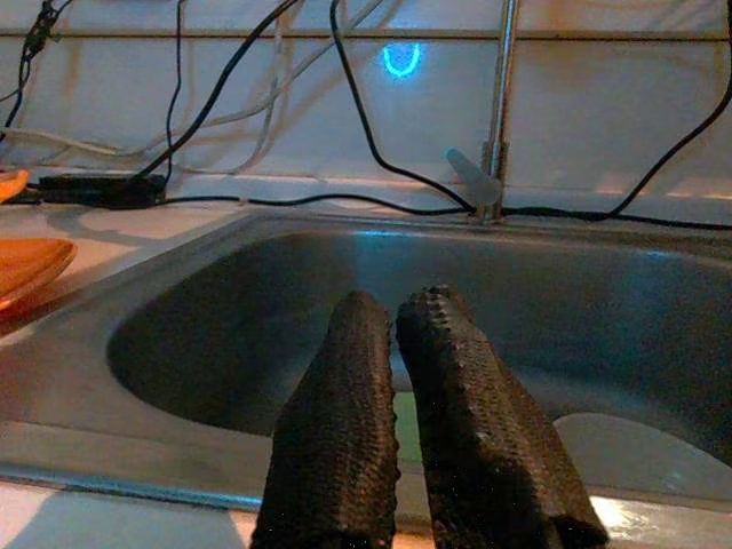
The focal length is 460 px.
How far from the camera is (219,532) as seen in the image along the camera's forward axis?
113 millimetres

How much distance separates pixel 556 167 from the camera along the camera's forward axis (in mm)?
528

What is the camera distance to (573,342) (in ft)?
1.522

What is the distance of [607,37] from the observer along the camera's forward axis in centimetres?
46.3

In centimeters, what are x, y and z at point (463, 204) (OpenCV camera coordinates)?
(11.5, -7.5, 53.3)

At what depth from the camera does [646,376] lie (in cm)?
44.0

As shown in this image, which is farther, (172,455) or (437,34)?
(437,34)

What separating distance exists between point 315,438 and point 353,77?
0.510 metres

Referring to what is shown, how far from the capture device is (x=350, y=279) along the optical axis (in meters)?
0.486

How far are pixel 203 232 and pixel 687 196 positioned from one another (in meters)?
0.523

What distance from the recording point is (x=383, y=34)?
491 millimetres

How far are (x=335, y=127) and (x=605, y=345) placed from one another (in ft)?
1.230

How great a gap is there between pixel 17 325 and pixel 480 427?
0.247 metres

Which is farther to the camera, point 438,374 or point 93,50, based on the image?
point 93,50

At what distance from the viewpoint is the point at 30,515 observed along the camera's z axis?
11.8cm

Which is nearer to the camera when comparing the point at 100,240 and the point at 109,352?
the point at 109,352

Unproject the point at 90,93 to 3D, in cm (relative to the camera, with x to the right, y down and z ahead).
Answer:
(-34.0, -22.0, 57.6)

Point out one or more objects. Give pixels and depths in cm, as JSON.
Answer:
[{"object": "faucet", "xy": [500, 103], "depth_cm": 47.1}]
